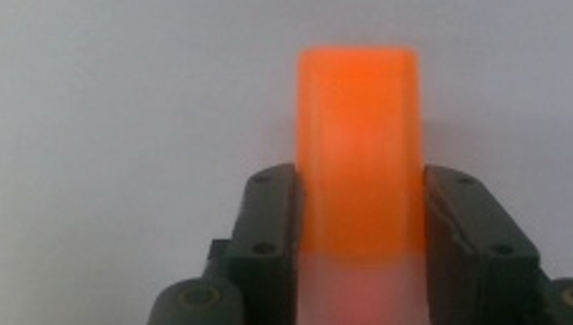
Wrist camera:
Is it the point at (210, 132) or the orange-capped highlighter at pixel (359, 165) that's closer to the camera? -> The orange-capped highlighter at pixel (359, 165).
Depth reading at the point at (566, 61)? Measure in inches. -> 5 in.
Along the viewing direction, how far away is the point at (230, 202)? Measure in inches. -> 5 in.
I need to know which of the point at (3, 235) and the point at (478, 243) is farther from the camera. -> The point at (3, 235).
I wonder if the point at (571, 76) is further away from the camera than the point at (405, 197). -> Yes.
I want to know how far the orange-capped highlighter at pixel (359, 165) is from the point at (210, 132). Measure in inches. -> 2 in.
